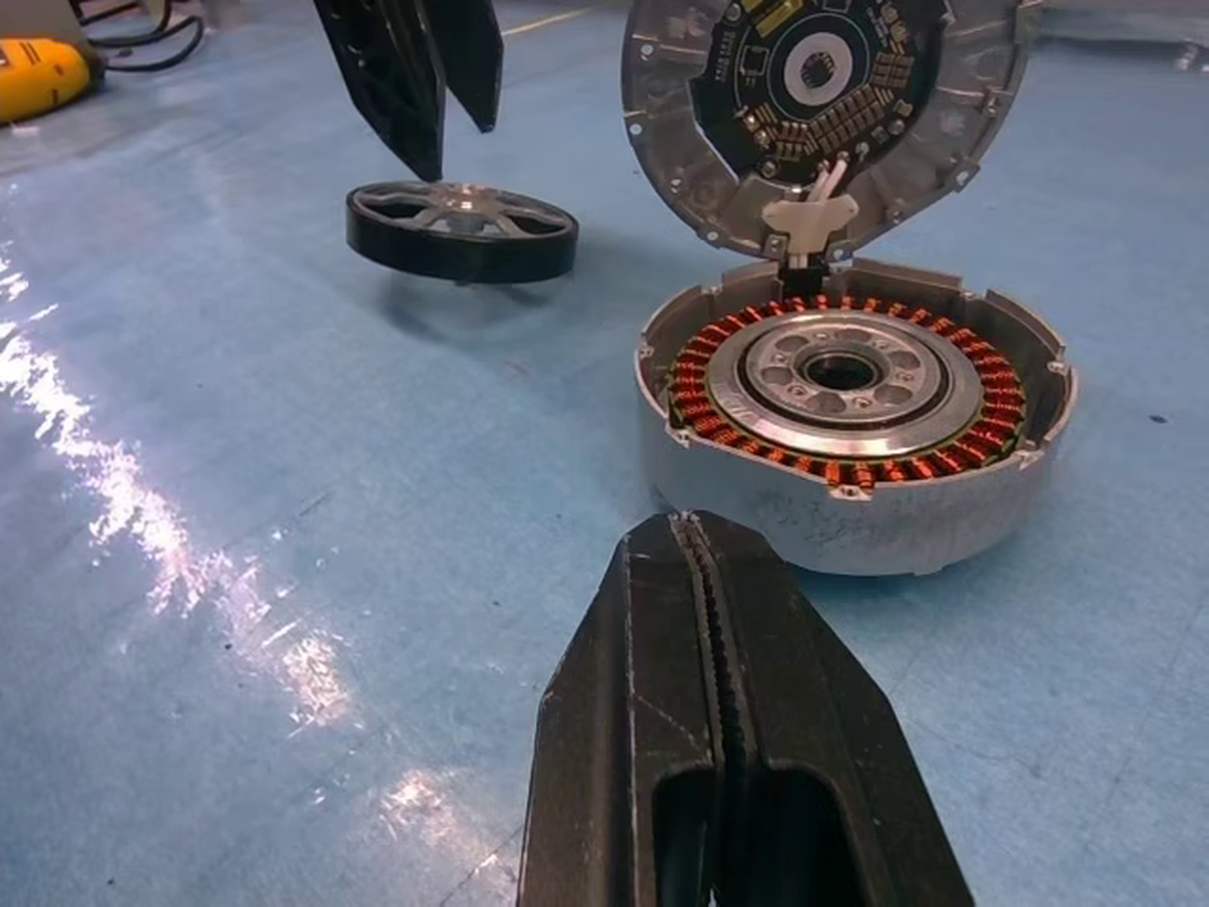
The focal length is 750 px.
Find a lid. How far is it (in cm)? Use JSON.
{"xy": [796, 127], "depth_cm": 18.9}
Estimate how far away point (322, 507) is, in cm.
20.0
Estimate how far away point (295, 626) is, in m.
0.170
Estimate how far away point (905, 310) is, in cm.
20.2
